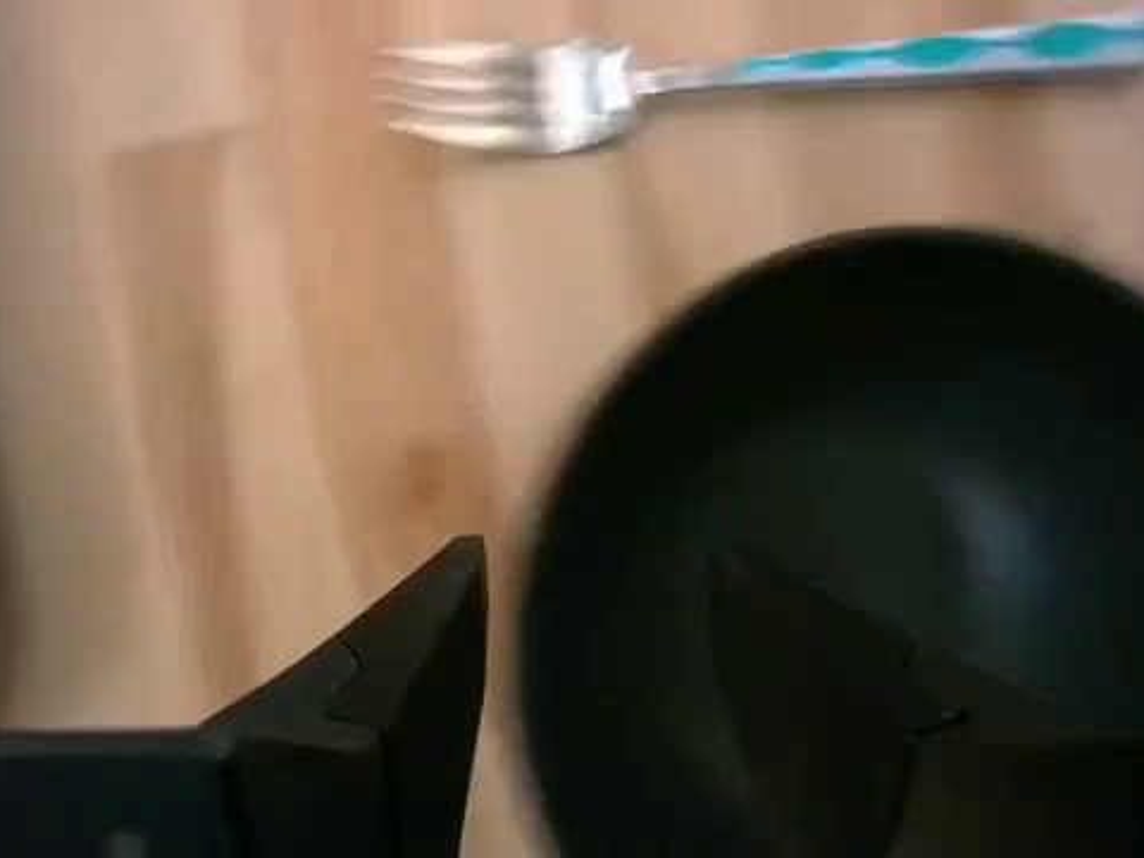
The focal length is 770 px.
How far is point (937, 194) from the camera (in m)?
0.206
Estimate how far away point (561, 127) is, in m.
0.200
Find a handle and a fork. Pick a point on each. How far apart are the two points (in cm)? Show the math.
Handle: pixel (1111, 44), depth ≈ 20.3 cm
Fork: pixel (504, 96), depth ≈ 20.0 cm
Difference in the image plane ≈ 16.2 cm
Depth difference = 20.3 - 20.0 = 0.3 cm
Straight-line distance = √(difference in the image plane² + depth difference²) = √(16.2² + 0.3²) = 16.2 cm
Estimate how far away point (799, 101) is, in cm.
20.4
